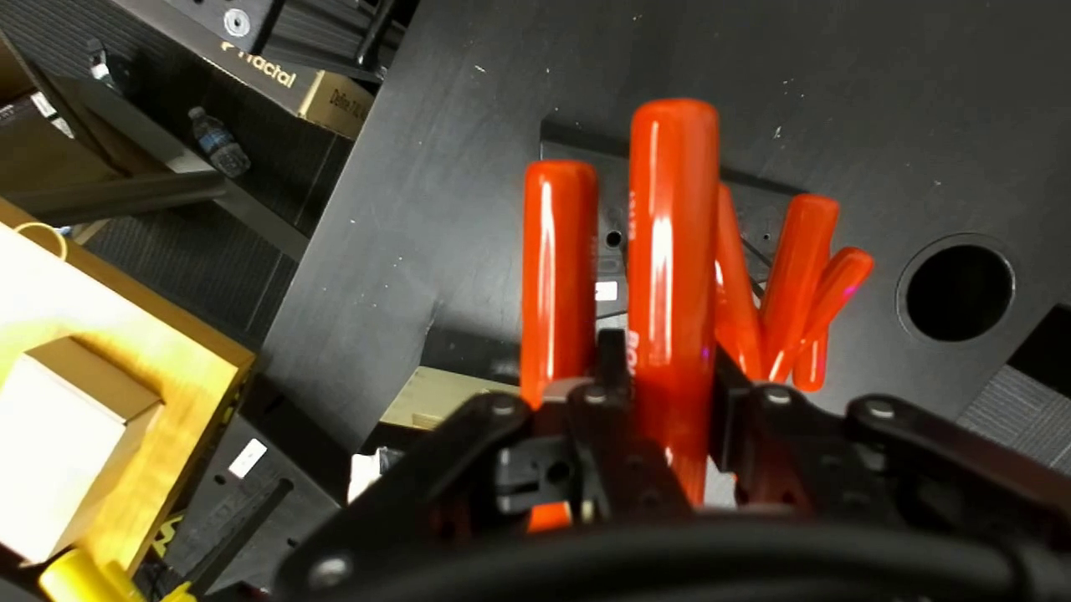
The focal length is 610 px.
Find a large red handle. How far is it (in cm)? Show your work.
Location: (674, 124)
Endpoints: (629, 300), (714, 302)
Size in the image = sqrt((714 - 629)**2 + (302 - 300)**2) = 85 px
True size ~ 2.0 cm
Depth = focal length * true size / size in the image = 610 * 2.0 / 85 = 14.4 cm
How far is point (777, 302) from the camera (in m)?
0.216
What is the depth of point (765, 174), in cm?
44.2
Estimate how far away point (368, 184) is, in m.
0.464
